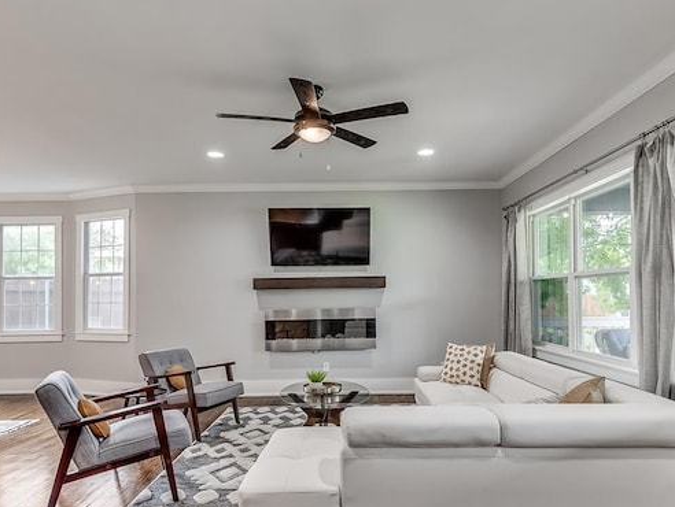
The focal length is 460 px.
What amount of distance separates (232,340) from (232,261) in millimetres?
1026

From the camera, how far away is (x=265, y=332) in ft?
19.3

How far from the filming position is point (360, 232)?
5834 millimetres

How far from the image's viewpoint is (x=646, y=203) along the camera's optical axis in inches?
115

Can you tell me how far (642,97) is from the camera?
3.14 meters

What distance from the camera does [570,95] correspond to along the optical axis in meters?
3.34

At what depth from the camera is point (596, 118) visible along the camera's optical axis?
3.64m

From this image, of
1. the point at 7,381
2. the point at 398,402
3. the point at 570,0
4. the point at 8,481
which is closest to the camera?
the point at 570,0

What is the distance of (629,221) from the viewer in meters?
3.42

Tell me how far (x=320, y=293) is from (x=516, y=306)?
239 centimetres

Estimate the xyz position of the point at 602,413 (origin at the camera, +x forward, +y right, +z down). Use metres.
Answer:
(1.91, 1.15, 0.69)

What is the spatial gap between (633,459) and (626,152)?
2.33 metres

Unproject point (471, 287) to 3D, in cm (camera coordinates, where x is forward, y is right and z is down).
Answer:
(589, 175, 44)

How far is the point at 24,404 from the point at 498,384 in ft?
18.2

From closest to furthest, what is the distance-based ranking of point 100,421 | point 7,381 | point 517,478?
point 517,478 → point 100,421 → point 7,381

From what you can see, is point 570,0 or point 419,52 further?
point 419,52

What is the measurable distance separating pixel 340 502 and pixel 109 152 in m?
4.19

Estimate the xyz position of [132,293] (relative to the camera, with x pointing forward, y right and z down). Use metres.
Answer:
(6.07, -2.65, 0.54)

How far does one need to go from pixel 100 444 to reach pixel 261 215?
12.1 feet

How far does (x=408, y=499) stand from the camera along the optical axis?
6.26 ft

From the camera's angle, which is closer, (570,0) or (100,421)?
(570,0)

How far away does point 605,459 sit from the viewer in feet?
6.10

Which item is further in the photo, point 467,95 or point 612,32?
point 467,95
